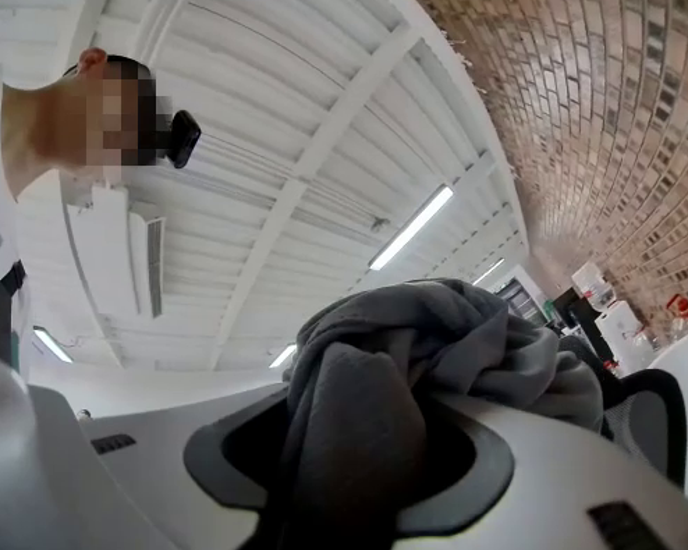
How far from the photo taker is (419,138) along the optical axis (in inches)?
66.11

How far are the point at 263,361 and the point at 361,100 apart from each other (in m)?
5.006

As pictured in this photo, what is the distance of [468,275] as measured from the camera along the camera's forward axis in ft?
15.257

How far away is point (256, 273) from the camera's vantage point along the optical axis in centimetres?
210.8

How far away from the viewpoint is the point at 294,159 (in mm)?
1542

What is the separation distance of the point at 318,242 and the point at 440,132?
5.736 feet

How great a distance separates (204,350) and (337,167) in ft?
12.805

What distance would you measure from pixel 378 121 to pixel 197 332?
3828mm

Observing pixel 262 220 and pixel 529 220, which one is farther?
pixel 529 220

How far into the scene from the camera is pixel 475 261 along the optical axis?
4265 millimetres

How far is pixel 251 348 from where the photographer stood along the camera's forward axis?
12.887 feet

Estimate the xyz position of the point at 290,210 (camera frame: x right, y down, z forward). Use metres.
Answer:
(-0.451, -0.535, 1.681)

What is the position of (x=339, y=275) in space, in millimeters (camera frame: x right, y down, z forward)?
(-71, 1, 3041)

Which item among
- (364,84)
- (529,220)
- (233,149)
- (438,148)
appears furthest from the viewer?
(529,220)

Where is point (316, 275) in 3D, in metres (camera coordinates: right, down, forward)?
(-0.375, 0.001, 2.872)

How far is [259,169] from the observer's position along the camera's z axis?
1508 millimetres

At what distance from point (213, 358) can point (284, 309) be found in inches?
72.57

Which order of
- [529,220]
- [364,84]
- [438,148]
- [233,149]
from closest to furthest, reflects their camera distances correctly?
[364,84], [233,149], [438,148], [529,220]

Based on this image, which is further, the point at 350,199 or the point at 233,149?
the point at 350,199

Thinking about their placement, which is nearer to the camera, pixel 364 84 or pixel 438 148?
pixel 364 84

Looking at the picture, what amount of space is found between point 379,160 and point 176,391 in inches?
200.24

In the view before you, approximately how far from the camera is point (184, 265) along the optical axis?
6.413 feet

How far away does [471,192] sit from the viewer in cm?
233.6
